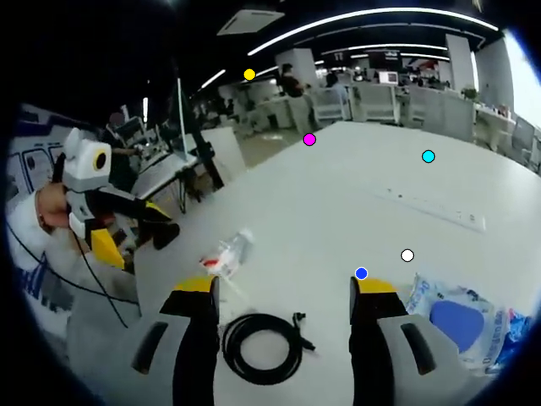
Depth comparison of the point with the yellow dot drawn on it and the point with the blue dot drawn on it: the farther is the point with the yellow dot drawn on it.
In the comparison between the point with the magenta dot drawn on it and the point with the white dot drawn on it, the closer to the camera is the point with the white dot drawn on it.
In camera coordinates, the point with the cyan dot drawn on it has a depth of 44.2 centimeters.
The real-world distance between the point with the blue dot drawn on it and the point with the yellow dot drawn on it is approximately 562.7 centimeters.
